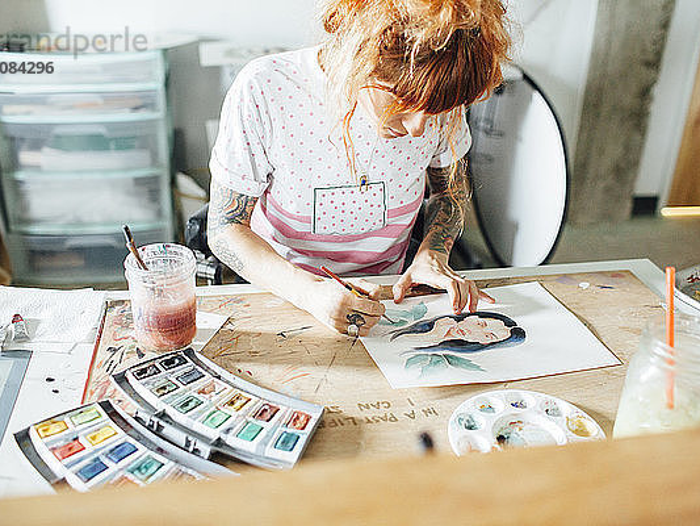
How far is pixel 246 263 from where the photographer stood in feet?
3.94

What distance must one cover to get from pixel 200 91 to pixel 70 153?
0.53m

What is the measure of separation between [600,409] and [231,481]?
69 centimetres

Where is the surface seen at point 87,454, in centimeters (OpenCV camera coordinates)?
(-29, 21, 76)

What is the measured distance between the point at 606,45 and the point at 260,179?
1986 mm

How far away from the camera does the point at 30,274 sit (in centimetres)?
253

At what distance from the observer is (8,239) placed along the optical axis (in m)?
2.45

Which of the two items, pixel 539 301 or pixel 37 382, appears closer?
pixel 37 382

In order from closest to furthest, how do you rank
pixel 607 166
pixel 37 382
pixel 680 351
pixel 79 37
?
pixel 680 351 → pixel 37 382 → pixel 79 37 → pixel 607 166

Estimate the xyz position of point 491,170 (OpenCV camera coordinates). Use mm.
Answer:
(421, -275, 2033)

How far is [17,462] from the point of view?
0.77 metres

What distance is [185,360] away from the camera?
94 centimetres

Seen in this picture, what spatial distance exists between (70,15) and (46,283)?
37.8 inches

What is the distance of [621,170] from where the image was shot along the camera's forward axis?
2.94 meters

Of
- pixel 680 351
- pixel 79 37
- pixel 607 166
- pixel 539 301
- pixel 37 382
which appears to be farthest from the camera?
pixel 607 166

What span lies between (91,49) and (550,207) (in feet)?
5.51

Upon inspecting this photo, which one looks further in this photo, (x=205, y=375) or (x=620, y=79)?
(x=620, y=79)

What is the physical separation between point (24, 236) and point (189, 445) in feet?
6.36

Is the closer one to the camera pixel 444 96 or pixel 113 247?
pixel 444 96

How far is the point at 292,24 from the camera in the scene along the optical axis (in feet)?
8.24

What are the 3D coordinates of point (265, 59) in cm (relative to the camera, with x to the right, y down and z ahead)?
(-16, -37, 126)

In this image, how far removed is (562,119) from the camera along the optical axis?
2.83 m

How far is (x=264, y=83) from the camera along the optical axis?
4.06 feet
